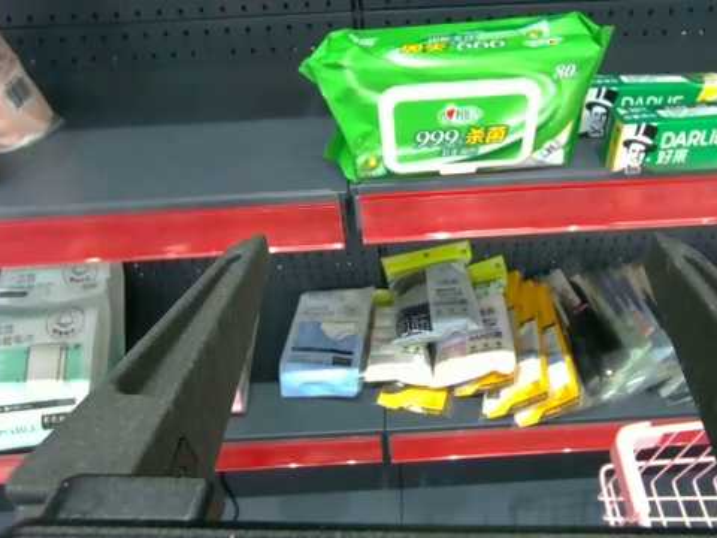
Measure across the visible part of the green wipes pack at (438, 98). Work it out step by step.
True size ≈ 19.3 cm
Edge pixels: (329, 107), (588, 88)
Size in pixels = √((588 − 329)² + (107 − 88)²) = 260 px
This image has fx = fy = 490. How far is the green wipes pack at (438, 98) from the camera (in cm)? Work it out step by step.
Depth = focal length × true size ÷ size in pixels = 490 × 19.3 ÷ 260 = 36.4 cm
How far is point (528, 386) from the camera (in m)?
0.727
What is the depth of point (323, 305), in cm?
81.1
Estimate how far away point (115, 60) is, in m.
0.595
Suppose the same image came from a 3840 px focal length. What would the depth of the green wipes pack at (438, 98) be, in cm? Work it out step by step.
Depth = focal length × true size ÷ size in pixels = 3840 × 19.3 ÷ 260 = 285.0 cm
